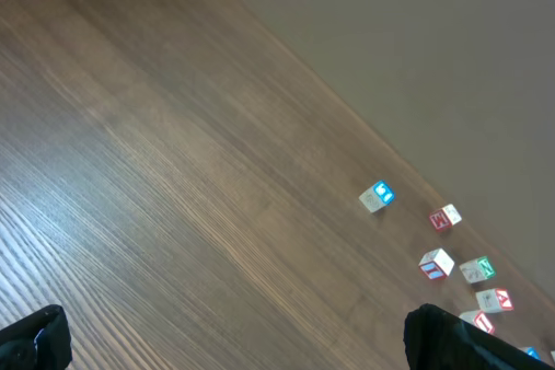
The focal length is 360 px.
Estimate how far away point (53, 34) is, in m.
0.439
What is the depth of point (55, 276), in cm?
31.9
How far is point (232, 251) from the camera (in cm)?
40.4
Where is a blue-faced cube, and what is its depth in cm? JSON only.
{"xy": [378, 196], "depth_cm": 50.5}
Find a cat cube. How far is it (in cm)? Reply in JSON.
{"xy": [446, 218], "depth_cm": 55.2}
